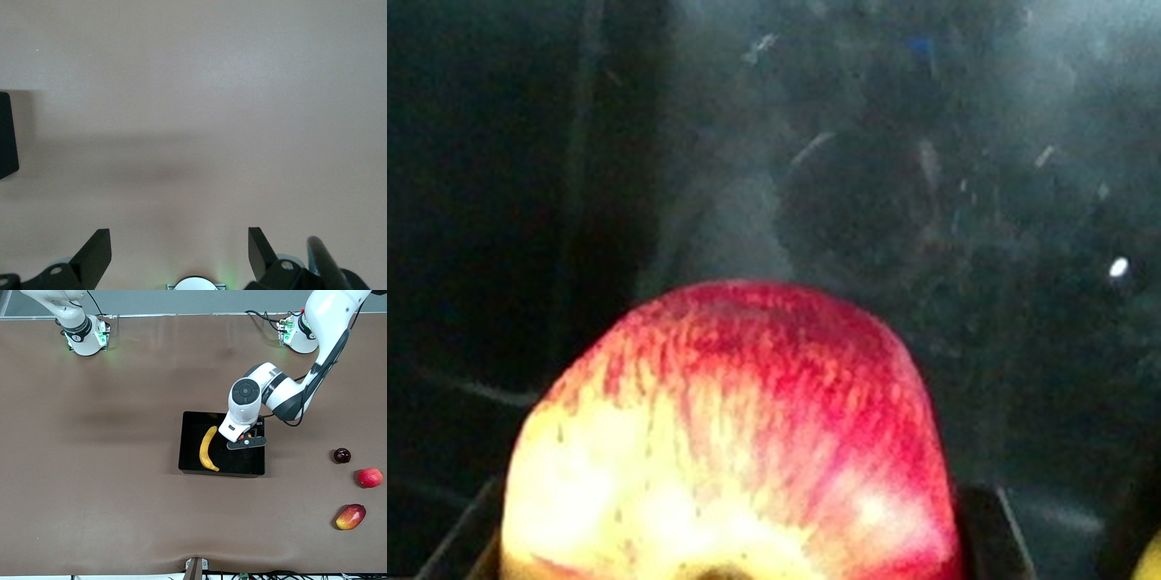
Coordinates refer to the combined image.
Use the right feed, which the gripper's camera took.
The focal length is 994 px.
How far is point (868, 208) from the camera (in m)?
0.272
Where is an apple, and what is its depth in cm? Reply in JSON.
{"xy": [736, 561], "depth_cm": 12.5}
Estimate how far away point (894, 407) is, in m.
0.137
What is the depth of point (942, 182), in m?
0.268
